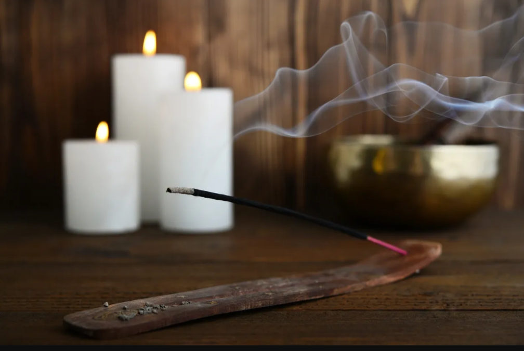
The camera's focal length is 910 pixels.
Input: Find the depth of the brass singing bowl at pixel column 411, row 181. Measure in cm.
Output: approximately 73.8 cm
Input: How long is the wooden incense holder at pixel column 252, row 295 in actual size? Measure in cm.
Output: approximately 22.3 cm
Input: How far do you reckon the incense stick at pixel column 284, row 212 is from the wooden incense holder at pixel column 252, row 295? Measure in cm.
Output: approximately 6.2 cm
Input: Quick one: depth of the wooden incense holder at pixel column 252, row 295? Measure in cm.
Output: approximately 53.5 cm
